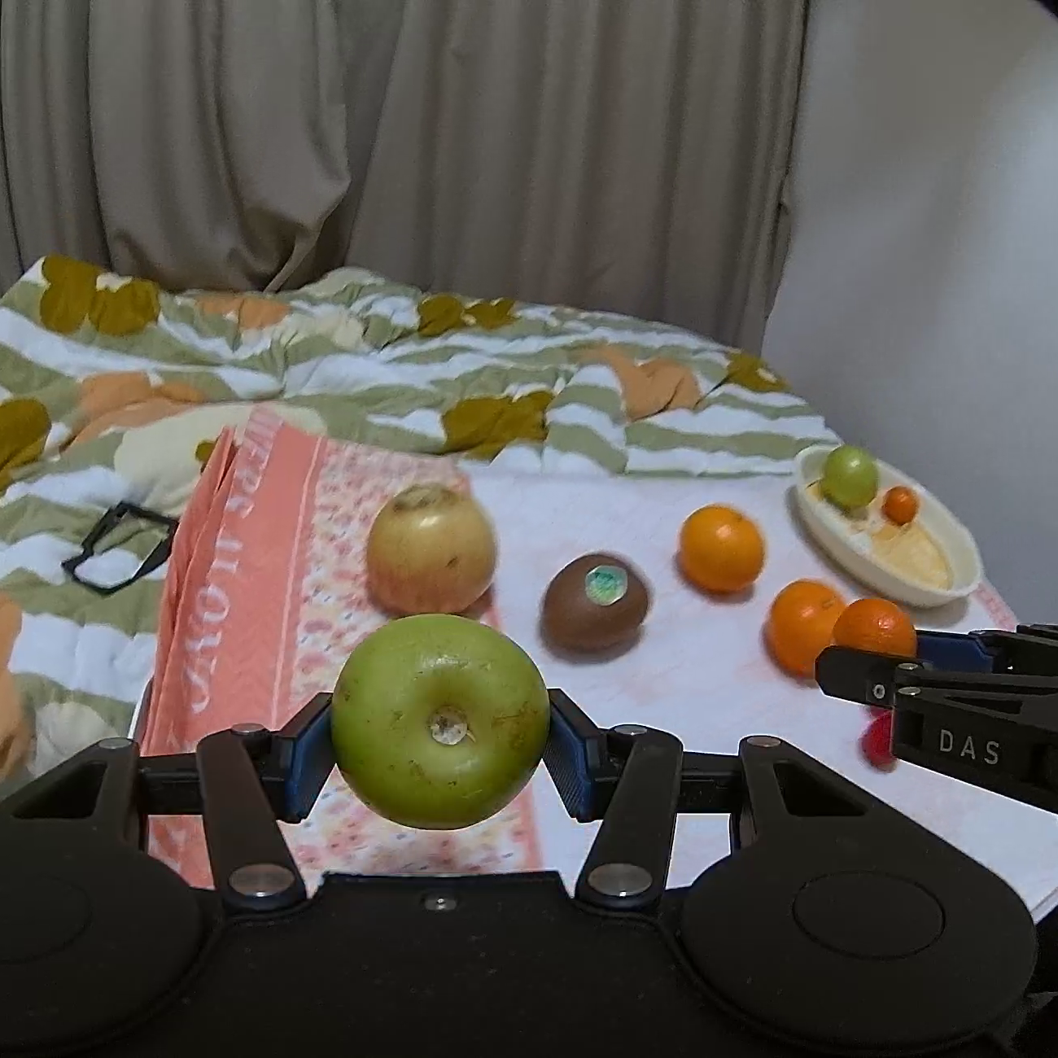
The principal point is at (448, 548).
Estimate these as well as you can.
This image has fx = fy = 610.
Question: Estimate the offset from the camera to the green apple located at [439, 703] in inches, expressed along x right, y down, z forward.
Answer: (0.0, 1.1, 5.0)

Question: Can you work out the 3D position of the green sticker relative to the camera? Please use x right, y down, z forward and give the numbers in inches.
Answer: (3.4, 0.3, 12.3)

